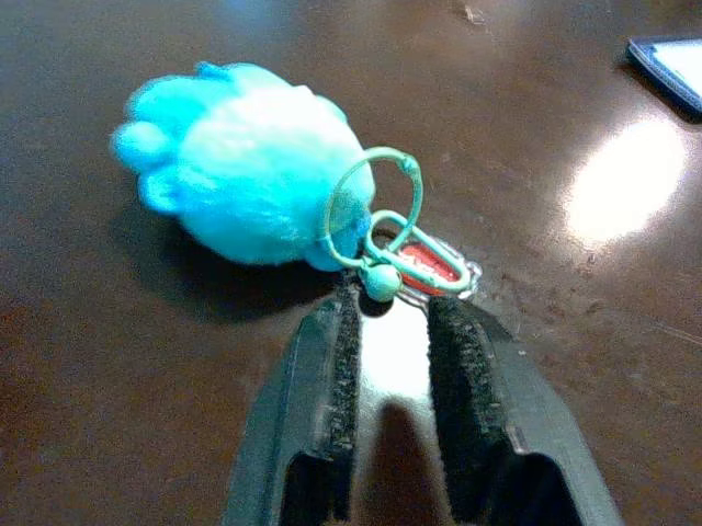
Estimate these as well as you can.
**Which one is farther, camera-wise: the surface at <237, 88> or the small carabiner-style clip at <422, 258>? Use a full sentence.**
Of the surface at <237, 88> and the small carabiner-style clip at <422, 258>, the one farther from the camera is the small carabiner-style clip at <422, 258>.

**How far is the small carabiner-style clip at <422, 258> away from the surface at <368, 433>? Use a full sentence.**
The surface at <368, 433> lies at a distance from the small carabiner-style clip at <422, 258> of about 6.0 centimetres.

**From the camera, how far is the surface at <408, 434>? Use a full sentence.**
The camera's distance to the surface at <408, 434> comes out to 11.5 centimetres.

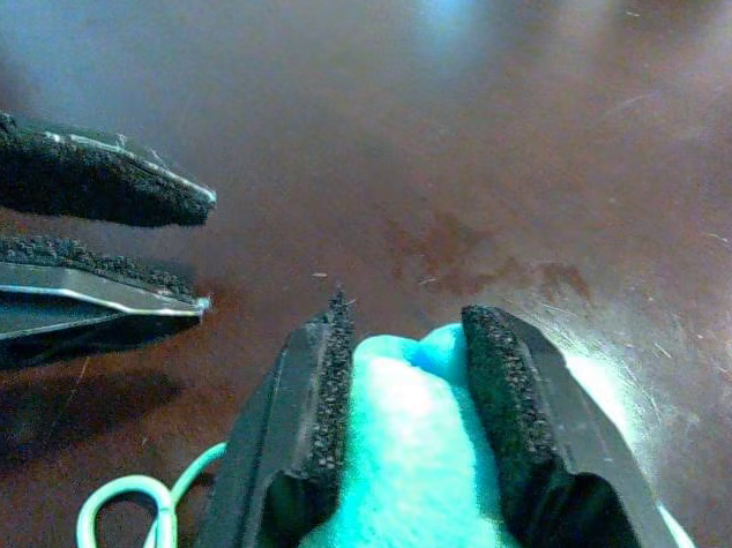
**Which one is farther, camera-wise: the soft turquoise keychain at <400, 449> or the surface at <276, 154>? Use a full sentence.**
Of the soft turquoise keychain at <400, 449> and the surface at <276, 154>, the one farther from the camera is the surface at <276, 154>.

**How far is the soft turquoise keychain at <400, 449> away from the surface at <276, 154>? Use a full sentence.**
The surface at <276, 154> lies at a distance from the soft turquoise keychain at <400, 449> of about 13.3 centimetres.

**From the camera, how far is the surface at <693, 200>? Use a full sentence.**
The camera's distance to the surface at <693, 200> comes out to 16.0 centimetres.

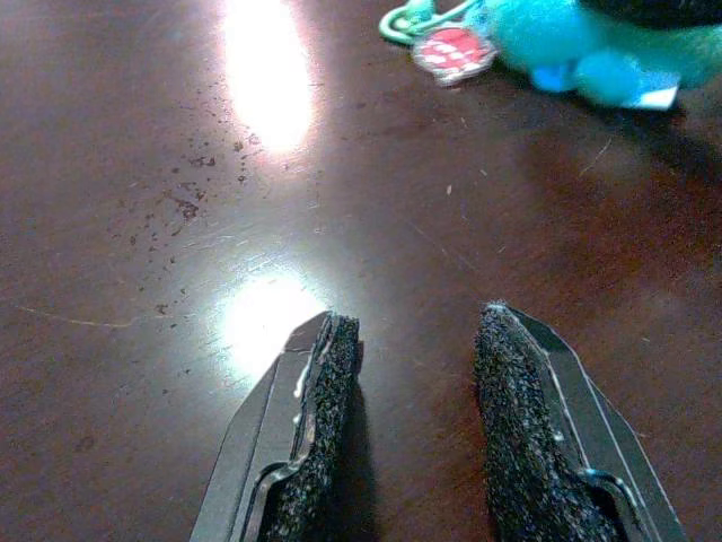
**Which one is farther, camera-wise: the plush at <564, 33> or the surface at <290, 434>? Use a full sentence.**
Of the plush at <564, 33> and the surface at <290, 434>, the one farther from the camera is the plush at <564, 33>.

**How far is the plush at <564, 33> away from the surface at <397, 472>? Use a full sentence.**
The surface at <397, 472> lies at a distance from the plush at <564, 33> of about 15.8 centimetres.

**From the camera, how far is the surface at <292, 446>? Use a full sentence.**
The camera's distance to the surface at <292, 446> comes out to 6.9 centimetres.

